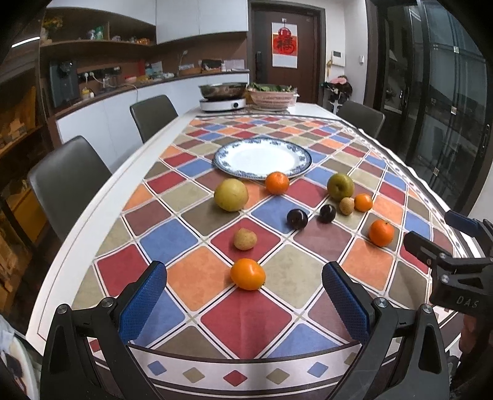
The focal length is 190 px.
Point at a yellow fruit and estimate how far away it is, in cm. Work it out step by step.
Position in the image: (231, 193)
Endpoints: (222, 208), (241, 181)
Size in pixels = √((241 − 222)² + (208 − 181)²) = 33 px
Real size ≈ 4.8 cm
Distance from the camera = focal length × real size ÷ size in pixels = 190 × 4.8 ÷ 33 = 27.6 cm
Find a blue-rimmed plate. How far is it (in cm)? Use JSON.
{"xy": [250, 158], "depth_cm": 41.9}
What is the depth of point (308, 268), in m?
0.208
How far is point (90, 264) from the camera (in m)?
0.202
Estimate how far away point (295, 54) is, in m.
1.783
